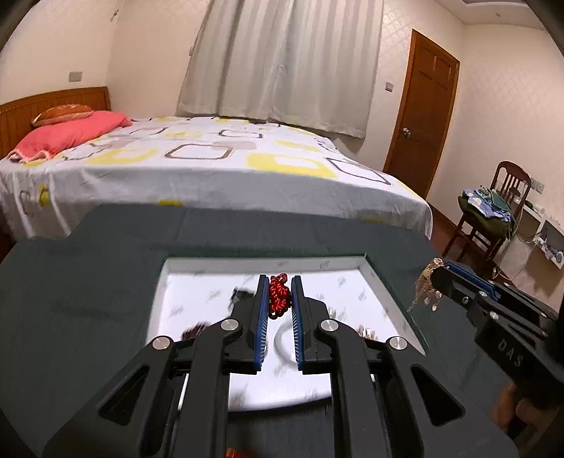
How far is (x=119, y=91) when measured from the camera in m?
1.347

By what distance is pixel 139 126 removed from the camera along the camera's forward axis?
3.750 ft

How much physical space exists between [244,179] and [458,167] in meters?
2.558

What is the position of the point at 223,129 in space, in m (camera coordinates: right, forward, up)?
(-0.329, 1.141, 0.564)

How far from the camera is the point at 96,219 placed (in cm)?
38.8

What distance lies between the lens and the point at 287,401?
0.577 ft

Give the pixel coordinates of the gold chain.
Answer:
(426, 287)

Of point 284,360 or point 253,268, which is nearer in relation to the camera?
point 284,360

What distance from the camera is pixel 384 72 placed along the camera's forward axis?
61.33 inches

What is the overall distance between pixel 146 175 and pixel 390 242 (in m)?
0.653

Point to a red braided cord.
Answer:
[279, 293]

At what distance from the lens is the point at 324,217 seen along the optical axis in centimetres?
57.3

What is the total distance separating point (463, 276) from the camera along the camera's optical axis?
0.411ft

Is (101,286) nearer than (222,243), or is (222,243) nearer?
(101,286)

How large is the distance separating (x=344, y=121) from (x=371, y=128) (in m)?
0.340

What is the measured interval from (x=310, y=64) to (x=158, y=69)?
1.323m

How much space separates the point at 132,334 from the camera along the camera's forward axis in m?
0.198

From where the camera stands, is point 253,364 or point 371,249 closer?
point 253,364

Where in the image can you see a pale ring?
(280,348)

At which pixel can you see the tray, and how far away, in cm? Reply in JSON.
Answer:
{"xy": [374, 269], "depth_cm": 33.8}

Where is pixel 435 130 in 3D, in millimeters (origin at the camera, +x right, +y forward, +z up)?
(1758, 1901, 1121)
